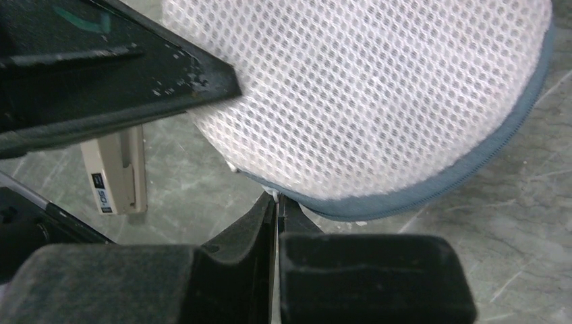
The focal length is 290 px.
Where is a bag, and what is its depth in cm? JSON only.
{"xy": [365, 101], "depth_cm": 12.2}
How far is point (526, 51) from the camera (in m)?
0.11
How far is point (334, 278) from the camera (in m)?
0.03
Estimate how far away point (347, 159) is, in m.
0.12
